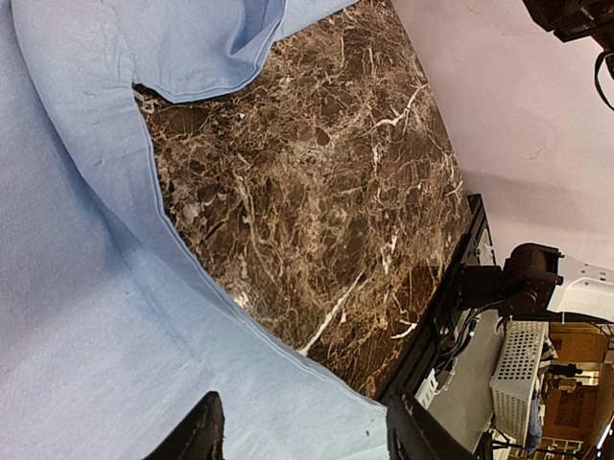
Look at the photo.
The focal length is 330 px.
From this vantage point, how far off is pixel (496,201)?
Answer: Around 552 millimetres.
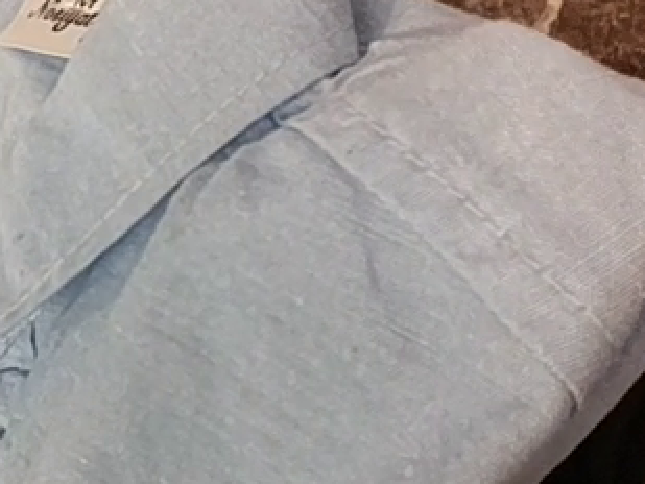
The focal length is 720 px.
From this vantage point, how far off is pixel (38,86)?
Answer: Around 152 millimetres.
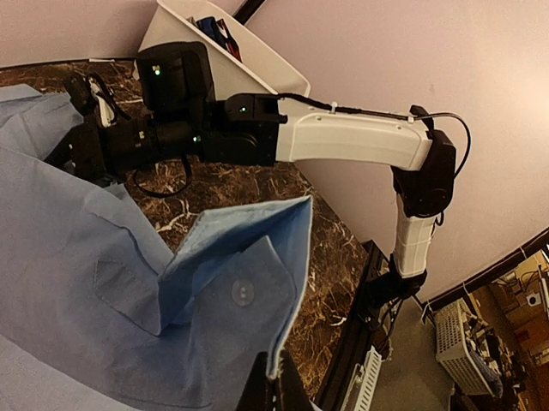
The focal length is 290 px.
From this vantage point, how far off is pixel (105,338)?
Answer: Around 260 millimetres.
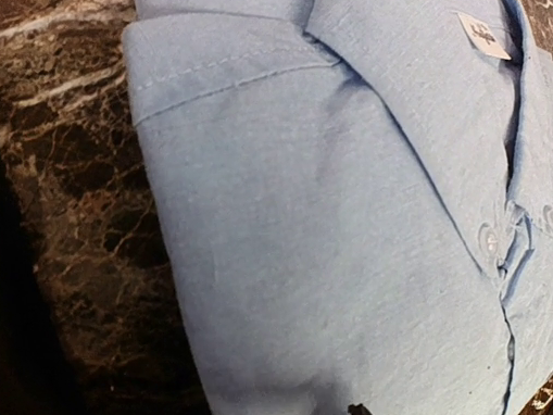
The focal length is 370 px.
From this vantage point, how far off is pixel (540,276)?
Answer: Around 164 millimetres.
